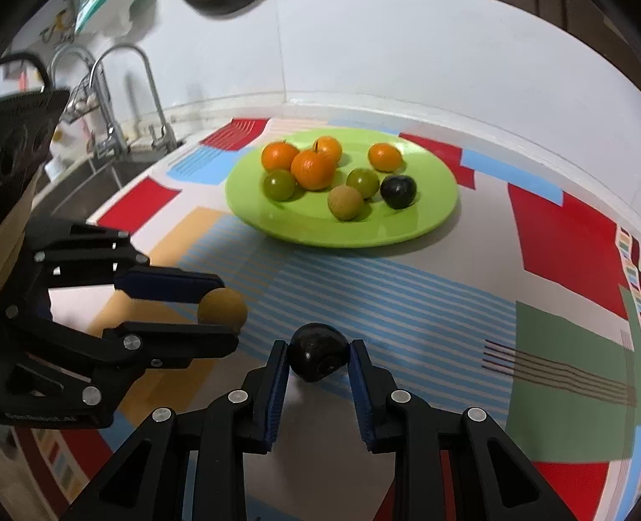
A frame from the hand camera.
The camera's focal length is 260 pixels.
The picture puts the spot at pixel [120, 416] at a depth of 10 cm.
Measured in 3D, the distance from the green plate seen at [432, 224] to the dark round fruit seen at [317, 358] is 13 cm.
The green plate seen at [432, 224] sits 17 cm from the camera.
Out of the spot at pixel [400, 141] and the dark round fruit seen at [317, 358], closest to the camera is the dark round fruit seen at [317, 358].
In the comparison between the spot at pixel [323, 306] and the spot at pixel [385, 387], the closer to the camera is the spot at pixel [385, 387].
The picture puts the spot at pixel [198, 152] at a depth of 33 cm.
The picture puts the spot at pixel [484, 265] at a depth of 17 cm.
